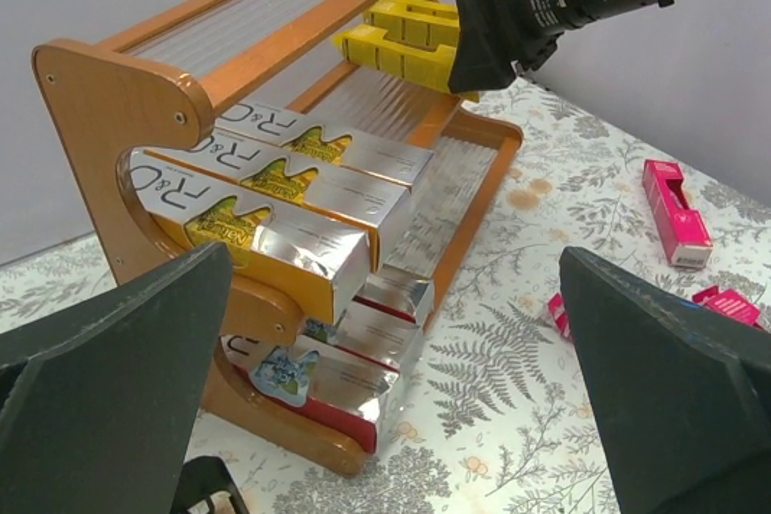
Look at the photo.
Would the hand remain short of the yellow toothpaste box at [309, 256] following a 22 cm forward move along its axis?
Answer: no
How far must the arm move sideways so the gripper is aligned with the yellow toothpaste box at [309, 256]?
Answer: About 5.0 cm left.
